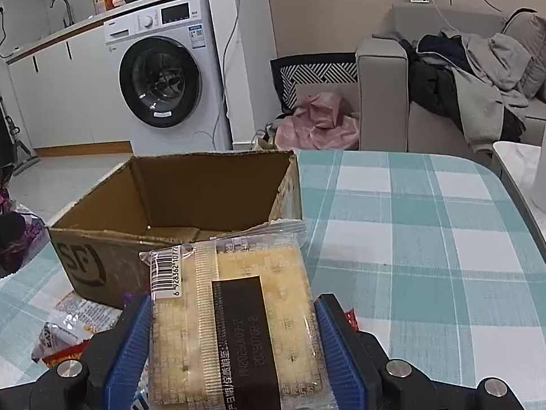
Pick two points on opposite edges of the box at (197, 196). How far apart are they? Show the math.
True size ≈ 25.9 cm
Edges: (62, 265), (287, 151)
Size in pixels = √((287 − 62)² + (265 − 151)²) = 252 px
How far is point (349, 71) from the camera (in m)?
2.15
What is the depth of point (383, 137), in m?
1.39
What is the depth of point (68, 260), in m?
0.31
